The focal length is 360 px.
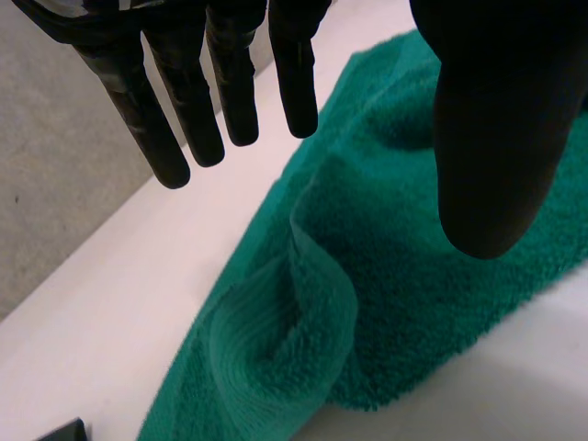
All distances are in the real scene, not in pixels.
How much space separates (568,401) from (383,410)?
0.052 m

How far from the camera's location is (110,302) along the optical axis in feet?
1.001

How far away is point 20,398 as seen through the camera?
27.8cm

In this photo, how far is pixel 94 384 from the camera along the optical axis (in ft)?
0.751

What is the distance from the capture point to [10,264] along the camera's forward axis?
48.6cm

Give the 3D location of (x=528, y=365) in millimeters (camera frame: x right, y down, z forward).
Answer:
(70, 43, 107)

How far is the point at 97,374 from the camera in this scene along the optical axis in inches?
9.27

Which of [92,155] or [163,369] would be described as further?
[92,155]

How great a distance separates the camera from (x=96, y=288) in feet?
1.157

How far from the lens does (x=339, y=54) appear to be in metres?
0.437

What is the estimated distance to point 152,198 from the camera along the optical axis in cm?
47.1

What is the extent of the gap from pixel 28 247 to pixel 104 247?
0.144 m

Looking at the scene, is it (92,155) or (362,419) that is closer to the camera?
(362,419)

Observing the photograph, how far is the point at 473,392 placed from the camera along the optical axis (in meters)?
0.110

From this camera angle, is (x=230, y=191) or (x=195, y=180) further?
(x=195, y=180)

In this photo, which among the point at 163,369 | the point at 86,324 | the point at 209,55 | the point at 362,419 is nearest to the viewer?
the point at 362,419

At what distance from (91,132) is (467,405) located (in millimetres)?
572

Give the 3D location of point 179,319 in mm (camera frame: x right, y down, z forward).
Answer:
(-72, 60, 226)

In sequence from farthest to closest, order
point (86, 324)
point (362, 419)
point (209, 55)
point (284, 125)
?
point (209, 55) > point (284, 125) > point (86, 324) > point (362, 419)

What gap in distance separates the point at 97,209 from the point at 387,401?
540mm

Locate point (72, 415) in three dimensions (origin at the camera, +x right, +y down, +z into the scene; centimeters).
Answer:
(-13.7, 11.8, 21.9)

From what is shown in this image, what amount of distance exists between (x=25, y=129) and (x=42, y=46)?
11.2 cm

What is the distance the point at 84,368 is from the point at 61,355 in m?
0.058
